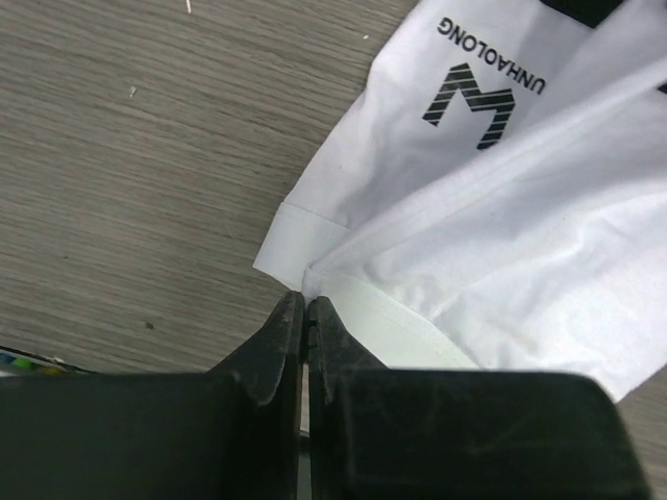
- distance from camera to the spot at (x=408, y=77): 19.6 centimetres.
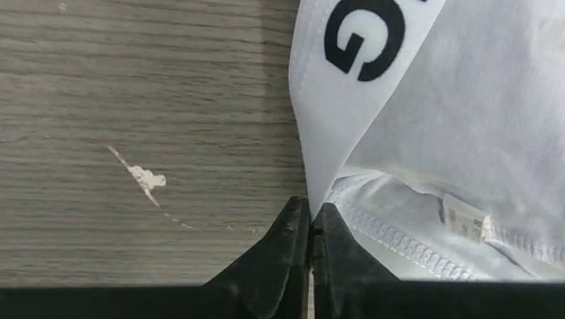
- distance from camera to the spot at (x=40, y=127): 14.4 centimetres.
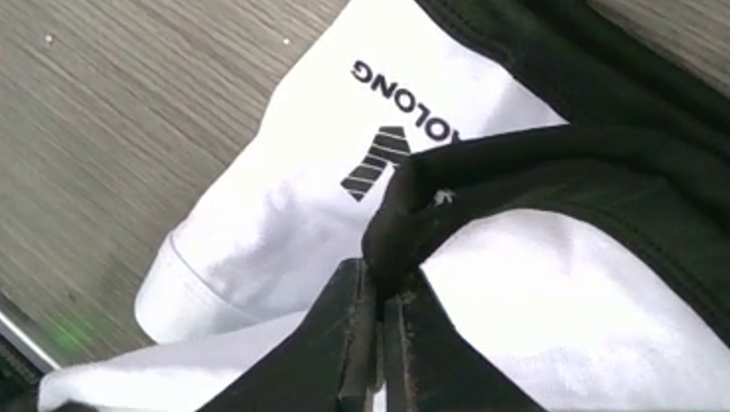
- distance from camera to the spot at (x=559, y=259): 19.5 centimetres.
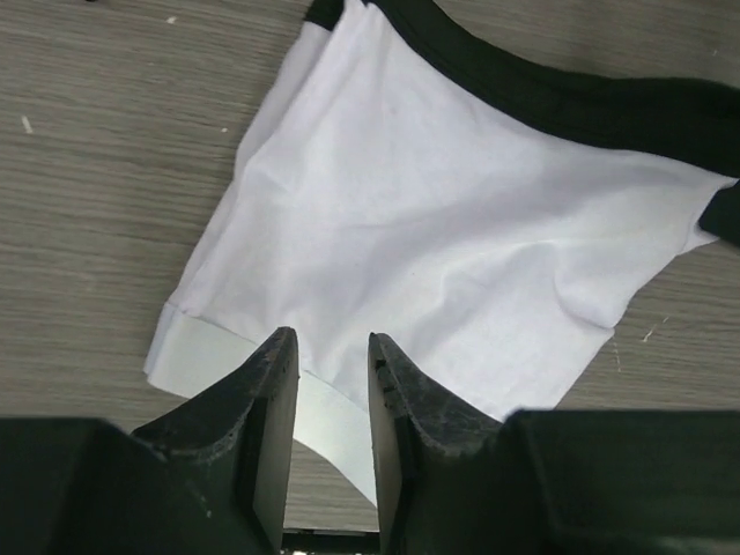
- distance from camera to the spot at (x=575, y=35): 22.5 centimetres.
